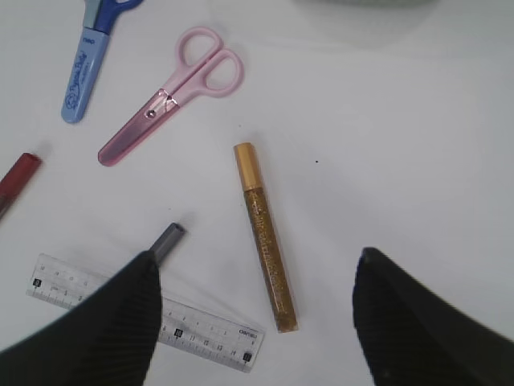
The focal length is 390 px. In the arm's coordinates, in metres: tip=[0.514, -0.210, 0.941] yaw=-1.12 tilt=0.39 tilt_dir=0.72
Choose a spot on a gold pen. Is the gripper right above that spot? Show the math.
Gold pen: pixel (267, 243)
Where the gripper would land: (274, 204)
Offset right in the image ≈ -0.004 m
Offset up in the image ≈ -0.025 m
Image right, in the arm's axes = (cos(yaw), sin(yaw)) = (cos(-1.12), sin(-1.12)) = (0.436, -0.900)
Image up, in the arm's axes = (-sin(yaw), cos(yaw)) = (0.900, 0.436)
Move = offset right × image right + offset up × image up = -0.004 × (0.436, -0.900) + (-0.025) × (0.900, 0.436) = (-0.024, -0.007) m
Goal = tip + move = (0.514, -0.210) + (-0.024, -0.007) = (0.490, -0.217) m
Distance to move = √((-0.024)² + (-0.007)²) = 0.025 m
Lined up (within 0.02 m)? 0.025 ≥ 0.02, so no
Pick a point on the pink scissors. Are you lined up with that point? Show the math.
Pink scissors: pixel (186, 84)
Where the gripper would land: (274, 204)
Offset right in the image ≈ -0.062 m
Offset up in the image ≈ 0.083 m
Image right, in the arm's axes = (cos(yaw), sin(yaw)) = (cos(-1.12), sin(-1.12)) = (0.436, -0.900)
Image up, in the arm's axes = (-sin(yaw), cos(yaw)) = (0.900, 0.436)
Move = offset right × image right + offset up × image up = -0.062 × (0.436, -0.900) + 0.083 × (0.900, 0.436) = (0.048, 0.092) m
Goal = tip + move = (0.514, -0.210) + (0.048, 0.092) = (0.562, -0.118) m
Distance to move = √(0.048² + 0.092²) = 0.104 m
Lined up (within 0.02 m)? 0.104 ≥ 0.02, so no
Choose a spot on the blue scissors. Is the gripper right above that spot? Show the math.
Blue scissors: pixel (90, 58)
Where the gripper would land: (274, 204)
Offset right in the image ≈ -0.131 m
Offset up in the image ≈ 0.102 m
Image right, in the arm's axes = (cos(yaw), sin(yaw)) = (cos(-1.12), sin(-1.12)) = (0.436, -0.900)
Image up, in the arm's axes = (-sin(yaw), cos(yaw)) = (0.900, 0.436)
Move = offset right × image right + offset up × image up = -0.131 × (0.436, -0.900) + 0.102 × (0.900, 0.436) = (0.035, 0.162) m
Goal = tip + move = (0.514, -0.210) + (0.035, 0.162) = (0.549, -0.048) m
Distance to move = √(0.035² + 0.162²) = 0.166 m
Lined up (within 0.02 m)? 0.166 ≥ 0.02, so no
